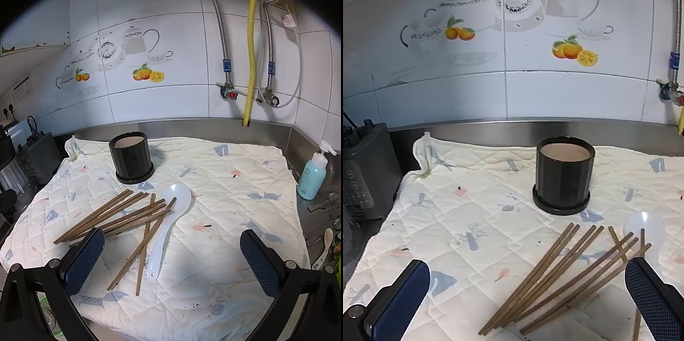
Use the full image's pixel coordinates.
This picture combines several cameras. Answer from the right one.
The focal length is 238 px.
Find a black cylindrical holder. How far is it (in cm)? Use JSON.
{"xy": [563, 174], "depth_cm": 37.9}
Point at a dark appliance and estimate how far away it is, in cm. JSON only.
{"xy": [361, 170], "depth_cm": 34.8}
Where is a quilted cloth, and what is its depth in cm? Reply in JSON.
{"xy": [464, 224], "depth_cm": 40.8}
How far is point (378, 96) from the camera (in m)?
0.47
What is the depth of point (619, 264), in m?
0.33
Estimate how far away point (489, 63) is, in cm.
44.5
